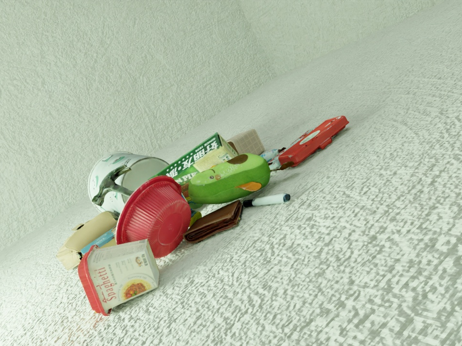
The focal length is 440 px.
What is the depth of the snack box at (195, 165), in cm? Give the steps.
Edges: (228, 143), (184, 197)
Real size ≈ 18.1 cm
Size in pixels = √((228 − 184)² + (197 − 143)²) = 70 px
Depth = focal length × real size ÷ size in pixels = 440 × 18.1 ÷ 70 = 113.8 cm
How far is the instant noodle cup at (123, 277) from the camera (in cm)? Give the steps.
Edges: (83, 287), (155, 258)
Real size ≈ 14.4 cm
Size in pixels = √((155 − 83)² + (287 − 258)²) = 78 px
Depth = focal length × real size ÷ size in pixels = 440 × 14.4 ÷ 78 = 81.2 cm
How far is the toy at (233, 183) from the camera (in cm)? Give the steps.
Edges: (187, 199), (268, 164)
Real size ≈ 19.9 cm
Size in pixels = √((268 − 187)² + (199 − 164)²) = 88 px
Depth = focal length × real size ÷ size in pixels = 440 × 19.9 ÷ 88 = 99.5 cm
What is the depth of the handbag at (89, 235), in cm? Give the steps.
Edges: (111, 212), (62, 264)
Real size ≈ 21.0 cm
Size in pixels = √((111 − 62)² + (264 − 212)²) = 71 px
Depth = focal length × real size ÷ size in pixels = 440 × 21.0 ÷ 71 = 130.1 cm
